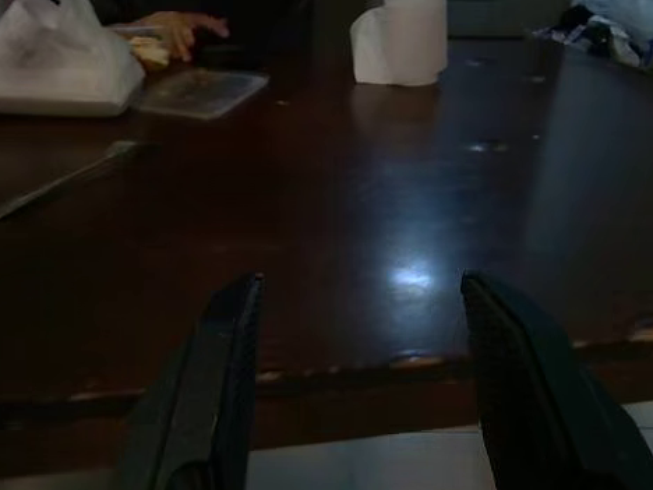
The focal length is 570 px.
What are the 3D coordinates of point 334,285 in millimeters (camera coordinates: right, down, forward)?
(4, 23, 327)

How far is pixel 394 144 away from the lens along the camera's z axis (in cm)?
52.7

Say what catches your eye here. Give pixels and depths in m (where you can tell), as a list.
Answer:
- paper roll [413, 32]: 0.688 m
- clear lid [194, 92]

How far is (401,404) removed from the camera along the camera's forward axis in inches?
11.47

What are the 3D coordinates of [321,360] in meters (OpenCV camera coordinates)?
(-0.003, 0.056, 0.276)

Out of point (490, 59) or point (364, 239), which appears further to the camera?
point (490, 59)

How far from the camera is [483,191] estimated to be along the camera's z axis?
0.437 m

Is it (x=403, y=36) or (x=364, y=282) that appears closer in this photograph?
(x=364, y=282)

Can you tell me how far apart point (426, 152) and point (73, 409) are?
36.0 centimetres

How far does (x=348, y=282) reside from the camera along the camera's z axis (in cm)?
33.0

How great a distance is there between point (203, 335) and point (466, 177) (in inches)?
15.74

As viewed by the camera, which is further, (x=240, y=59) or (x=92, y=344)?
(x=240, y=59)

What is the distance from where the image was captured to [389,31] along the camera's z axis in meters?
0.696

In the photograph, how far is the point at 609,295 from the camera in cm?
32.0

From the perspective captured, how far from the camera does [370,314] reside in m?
0.305

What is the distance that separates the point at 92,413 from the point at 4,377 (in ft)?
0.146

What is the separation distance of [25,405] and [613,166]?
17.96 inches

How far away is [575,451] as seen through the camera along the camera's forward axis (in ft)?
0.233
